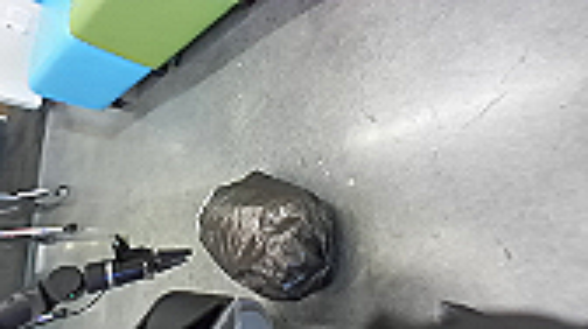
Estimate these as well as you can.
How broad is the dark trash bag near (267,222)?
13.8 in
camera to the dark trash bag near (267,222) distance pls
27.4 in
